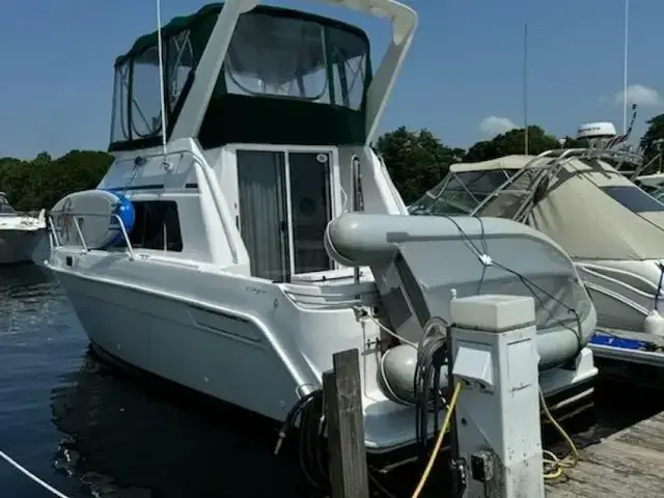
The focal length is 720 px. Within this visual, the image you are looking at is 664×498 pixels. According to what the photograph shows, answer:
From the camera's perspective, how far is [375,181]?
805 centimetres

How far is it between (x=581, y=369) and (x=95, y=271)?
5243 mm

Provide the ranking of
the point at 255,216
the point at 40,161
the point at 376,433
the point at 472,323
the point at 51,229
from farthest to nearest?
the point at 40,161, the point at 51,229, the point at 255,216, the point at 376,433, the point at 472,323

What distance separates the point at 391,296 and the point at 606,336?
3.58m

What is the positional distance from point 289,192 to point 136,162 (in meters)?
2.06

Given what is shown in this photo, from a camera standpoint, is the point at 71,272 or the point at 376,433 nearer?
the point at 376,433

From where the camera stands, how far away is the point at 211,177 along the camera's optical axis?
272 inches

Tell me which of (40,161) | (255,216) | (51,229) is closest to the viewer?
(255,216)

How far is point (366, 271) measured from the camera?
6.25 m

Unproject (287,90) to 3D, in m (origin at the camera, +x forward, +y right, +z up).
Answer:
(7.64, -0.47, 1.69)

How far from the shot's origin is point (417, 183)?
29.8 m

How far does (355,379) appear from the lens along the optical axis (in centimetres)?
411

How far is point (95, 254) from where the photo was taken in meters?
8.08

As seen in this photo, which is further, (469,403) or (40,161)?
(40,161)

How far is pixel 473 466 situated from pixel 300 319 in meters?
1.89

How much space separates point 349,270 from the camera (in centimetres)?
689

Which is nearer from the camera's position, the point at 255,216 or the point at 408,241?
the point at 408,241

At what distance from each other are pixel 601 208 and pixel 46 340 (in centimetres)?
898

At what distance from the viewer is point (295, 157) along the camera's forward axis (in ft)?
25.0

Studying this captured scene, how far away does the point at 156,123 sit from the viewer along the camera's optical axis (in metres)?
8.13

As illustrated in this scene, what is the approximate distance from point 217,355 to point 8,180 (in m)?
53.4

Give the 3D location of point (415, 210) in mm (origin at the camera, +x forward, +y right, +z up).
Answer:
(10953, 1278, 595)

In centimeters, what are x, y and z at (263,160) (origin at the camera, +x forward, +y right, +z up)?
(743, -72, 92)
